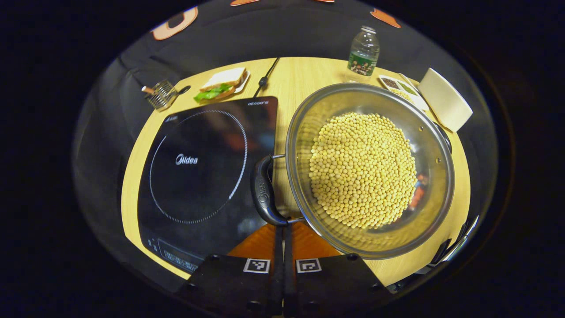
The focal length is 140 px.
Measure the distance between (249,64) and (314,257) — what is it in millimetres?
530

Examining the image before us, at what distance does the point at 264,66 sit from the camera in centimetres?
33.1

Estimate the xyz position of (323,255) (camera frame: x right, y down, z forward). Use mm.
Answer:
(28, 74, 71)

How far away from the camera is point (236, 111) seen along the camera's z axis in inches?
7.91

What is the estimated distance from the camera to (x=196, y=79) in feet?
1.173

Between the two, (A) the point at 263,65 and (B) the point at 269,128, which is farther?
(A) the point at 263,65

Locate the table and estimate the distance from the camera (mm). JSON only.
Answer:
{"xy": [300, 81], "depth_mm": 283}

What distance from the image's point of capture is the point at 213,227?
127 millimetres

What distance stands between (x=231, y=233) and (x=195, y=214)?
54mm

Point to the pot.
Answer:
(370,170)

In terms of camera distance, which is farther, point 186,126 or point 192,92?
point 192,92

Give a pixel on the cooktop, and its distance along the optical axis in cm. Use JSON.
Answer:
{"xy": [198, 176], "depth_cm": 15.5}

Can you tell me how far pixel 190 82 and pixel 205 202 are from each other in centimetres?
50.8

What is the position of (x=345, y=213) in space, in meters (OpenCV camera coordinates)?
(0.079, 0.075, 0.151)

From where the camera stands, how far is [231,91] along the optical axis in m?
0.268

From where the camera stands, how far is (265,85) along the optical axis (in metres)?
0.283

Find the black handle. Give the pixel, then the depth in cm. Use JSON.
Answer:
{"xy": [264, 191], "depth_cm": 12.3}

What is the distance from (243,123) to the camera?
7.44 inches

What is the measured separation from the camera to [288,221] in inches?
4.61

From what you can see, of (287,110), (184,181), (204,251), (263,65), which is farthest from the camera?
(263,65)

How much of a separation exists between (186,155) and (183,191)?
60mm
